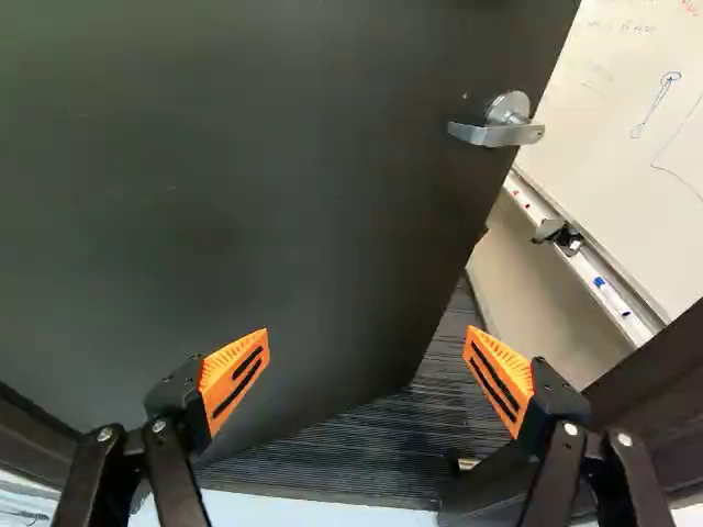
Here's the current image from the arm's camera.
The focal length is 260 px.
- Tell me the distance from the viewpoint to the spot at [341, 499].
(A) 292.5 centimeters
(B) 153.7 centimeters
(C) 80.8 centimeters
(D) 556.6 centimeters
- C
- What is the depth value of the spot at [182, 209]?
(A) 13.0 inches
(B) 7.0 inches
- A
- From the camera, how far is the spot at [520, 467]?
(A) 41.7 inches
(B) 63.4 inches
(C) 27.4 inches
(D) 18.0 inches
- D
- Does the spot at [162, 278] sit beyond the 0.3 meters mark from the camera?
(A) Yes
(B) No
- A
